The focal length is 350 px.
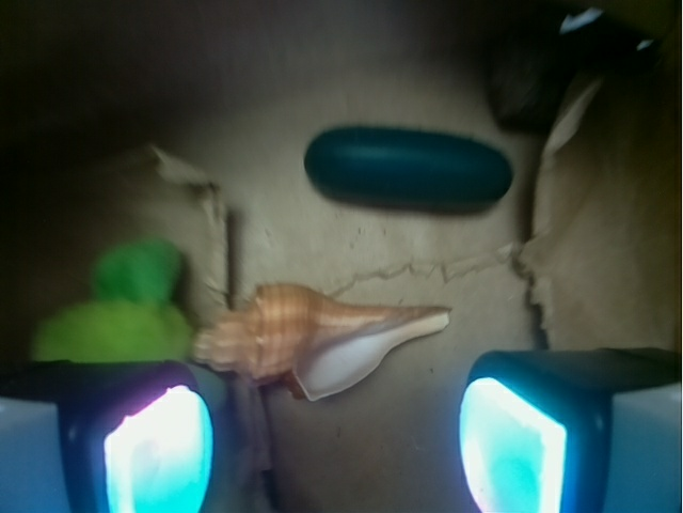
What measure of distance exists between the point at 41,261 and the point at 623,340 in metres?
0.21

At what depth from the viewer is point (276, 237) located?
12.5 cm

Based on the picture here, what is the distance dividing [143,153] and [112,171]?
1.2 centimetres

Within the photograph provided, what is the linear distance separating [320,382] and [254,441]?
0.096ft

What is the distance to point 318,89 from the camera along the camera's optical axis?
0.425 ft

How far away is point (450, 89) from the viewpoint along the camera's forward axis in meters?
0.13

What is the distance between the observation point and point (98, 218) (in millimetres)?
114

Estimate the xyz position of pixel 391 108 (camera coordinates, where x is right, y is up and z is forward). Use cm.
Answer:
(2.5, 5.8, 13.2)

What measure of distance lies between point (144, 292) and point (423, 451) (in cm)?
10.5

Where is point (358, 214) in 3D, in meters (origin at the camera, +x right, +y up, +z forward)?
(0.012, 0.017, 0.128)

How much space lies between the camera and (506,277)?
130mm

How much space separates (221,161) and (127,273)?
0.05 meters

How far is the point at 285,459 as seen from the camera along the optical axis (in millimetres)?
115

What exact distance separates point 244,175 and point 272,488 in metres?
0.11

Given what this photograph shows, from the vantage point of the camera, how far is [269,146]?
0.419ft

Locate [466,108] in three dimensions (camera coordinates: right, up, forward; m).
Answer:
(0.055, 0.059, 0.134)

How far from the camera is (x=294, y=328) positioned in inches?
3.83

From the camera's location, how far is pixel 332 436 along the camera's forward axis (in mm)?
118
